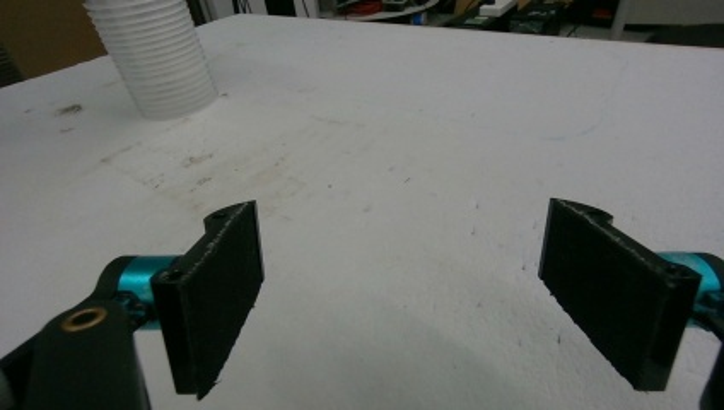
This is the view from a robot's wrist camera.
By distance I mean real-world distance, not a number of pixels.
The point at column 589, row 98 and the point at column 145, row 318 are 29.4 centimeters apart.
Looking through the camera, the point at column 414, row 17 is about 228.6 centimeters away.
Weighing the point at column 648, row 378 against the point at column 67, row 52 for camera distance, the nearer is the point at column 648, row 378.
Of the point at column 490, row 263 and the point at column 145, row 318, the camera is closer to the point at column 145, row 318.
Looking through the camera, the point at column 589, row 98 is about 25.9 centimeters away.
